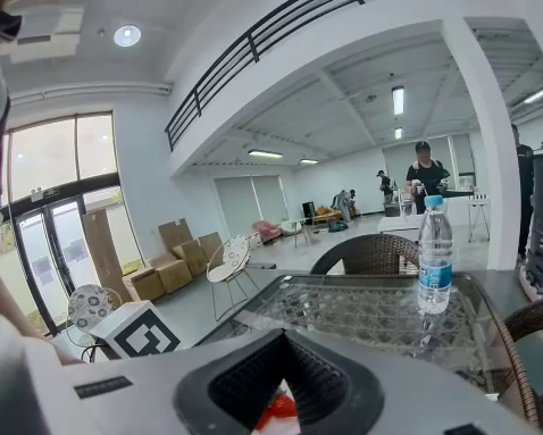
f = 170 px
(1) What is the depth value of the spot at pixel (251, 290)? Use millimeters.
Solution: 1965
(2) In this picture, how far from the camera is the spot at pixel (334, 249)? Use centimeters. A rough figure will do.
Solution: 79
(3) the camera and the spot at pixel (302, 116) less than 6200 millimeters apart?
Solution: yes
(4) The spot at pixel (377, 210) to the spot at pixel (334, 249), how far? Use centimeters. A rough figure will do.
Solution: 548
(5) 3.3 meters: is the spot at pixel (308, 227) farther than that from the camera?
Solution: yes
